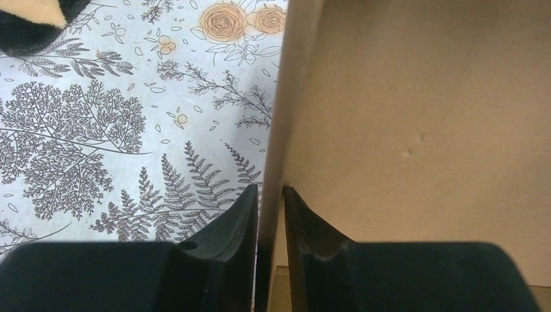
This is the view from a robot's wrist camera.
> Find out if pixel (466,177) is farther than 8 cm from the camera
yes
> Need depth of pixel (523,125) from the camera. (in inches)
5.5 in
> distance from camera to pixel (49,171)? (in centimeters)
20.0 cm
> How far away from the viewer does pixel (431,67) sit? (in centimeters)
12.9 cm
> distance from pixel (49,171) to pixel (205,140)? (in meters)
0.113 m
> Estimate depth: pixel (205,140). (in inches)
8.4 in
